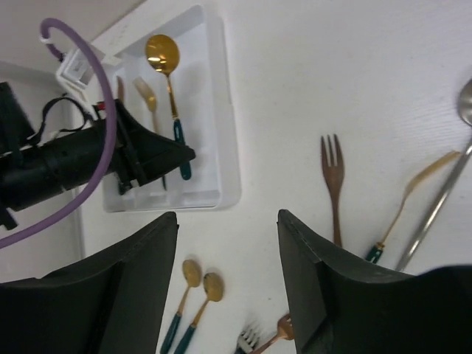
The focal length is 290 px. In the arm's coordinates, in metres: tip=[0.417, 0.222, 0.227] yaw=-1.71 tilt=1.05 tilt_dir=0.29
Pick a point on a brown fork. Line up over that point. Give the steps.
Brown fork: at (332, 177)
Going straight down, the gripper lands at: (342, 200)
Error right in the image ≈ -0.009 m
Error up in the image ≈ 0.025 m
Image right, in the arm's axes = (cos(yaw), sin(yaw)) = (cos(-1.71), sin(-1.71)) = (-0.139, -0.990)
Image up, in the arm's axes = (-sin(yaw), cos(yaw)) = (0.990, -0.139)
Move = error right · image right + error up · image up = -0.009 · (-0.139, -0.990) + 0.025 · (0.990, -0.139) = (0.026, 0.005) m
Target = tip + move = (0.417, 0.222) + (0.026, 0.005) = (0.443, 0.227) m
Distance to move = √(0.026² + 0.005²) = 0.026 m
Lined up already (within 0.02 m)? 0.026 ≥ 0.02, so no
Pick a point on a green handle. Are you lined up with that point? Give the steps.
Green handle: at (375, 254)
Going straight down, the gripper lands at: (342, 200)
Error right in the image ≈ 0.033 m
Error up in the image ≈ -0.052 m
Image right, in the arm's axes = (cos(yaw), sin(yaw)) = (cos(-1.71), sin(-1.71)) = (-0.139, -0.990)
Image up, in the arm's axes = (-sin(yaw), cos(yaw)) = (0.990, -0.139)
Move = error right · image right + error up · image up = 0.033 · (-0.139, -0.990) + (-0.052) · (0.990, -0.139) = (-0.056, -0.025) m
Target = tip + move = (0.417, 0.222) + (-0.056, -0.025) = (0.361, 0.197) m
Distance to move = √((-0.056)² + (-0.025)²) = 0.061 m
Lined up (within 0.02 m)? 0.061 ≥ 0.02, so no
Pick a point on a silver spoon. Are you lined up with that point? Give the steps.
Silver spoon: at (442, 200)
Going straight down, the gripper lands at: (342, 200)
Error right in the image ≈ 0.090 m
Error up in the image ≈ 0.001 m
Image right, in the arm's axes = (cos(yaw), sin(yaw)) = (cos(-1.71), sin(-1.71)) = (-0.139, -0.990)
Image up, in the arm's axes = (-sin(yaw), cos(yaw)) = (0.990, -0.139)
Move = error right · image right + error up · image up = 0.090 · (-0.139, -0.990) + 0.001 · (0.990, -0.139) = (-0.012, -0.089) m
Target = tip + move = (0.417, 0.222) + (-0.012, -0.089) = (0.405, 0.133) m
Distance to move = √((-0.012)² + (-0.089)²) = 0.090 m
Lined up (within 0.02 m)? 0.090 ≥ 0.02, so no
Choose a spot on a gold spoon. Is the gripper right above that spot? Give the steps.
Gold spoon: at (163, 54)
Going straight down, the gripper lands at: (342, 200)
Error right in the image ≈ -0.170 m
Error up in the image ≈ 0.171 m
Image right, in the arm's axes = (cos(yaw), sin(yaw)) = (cos(-1.71), sin(-1.71)) = (-0.139, -0.990)
Image up, in the arm's axes = (-sin(yaw), cos(yaw)) = (0.990, -0.139)
Move = error right · image right + error up · image up = -0.170 · (-0.139, -0.990) + 0.171 · (0.990, -0.139) = (0.193, 0.145) m
Target = tip + move = (0.417, 0.222) + (0.193, 0.145) = (0.610, 0.367) m
Distance to move = √(0.193² + 0.145²) = 0.241 m
Lined up (within 0.02 m)? 0.241 ≥ 0.02, so no
